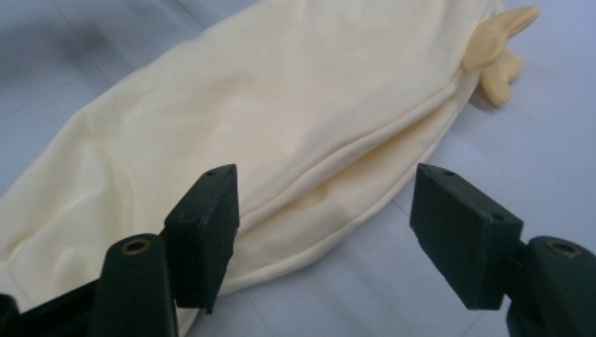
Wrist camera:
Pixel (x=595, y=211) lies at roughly sixteen centimetres from the camera.
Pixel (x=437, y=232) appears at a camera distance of eight centimetres.
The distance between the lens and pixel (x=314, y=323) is fifteen centimetres.
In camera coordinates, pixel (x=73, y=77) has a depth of twenty-five centimetres.
